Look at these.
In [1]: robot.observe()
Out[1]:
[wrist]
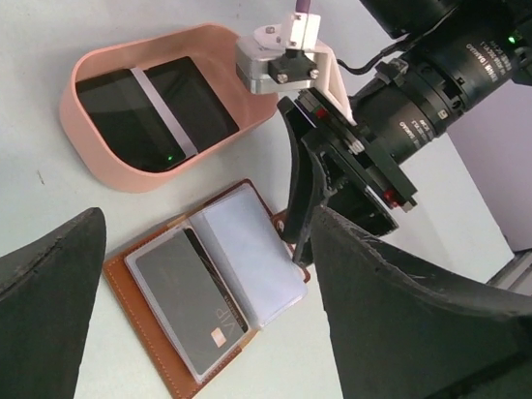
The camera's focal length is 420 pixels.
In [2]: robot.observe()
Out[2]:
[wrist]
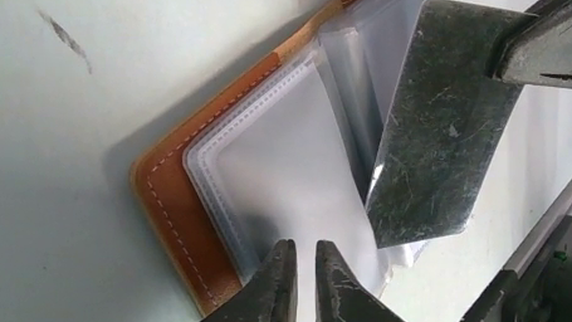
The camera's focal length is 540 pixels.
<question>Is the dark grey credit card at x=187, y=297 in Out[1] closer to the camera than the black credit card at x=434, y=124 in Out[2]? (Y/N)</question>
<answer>N</answer>
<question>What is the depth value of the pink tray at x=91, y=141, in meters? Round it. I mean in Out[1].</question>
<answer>0.27 meters</answer>
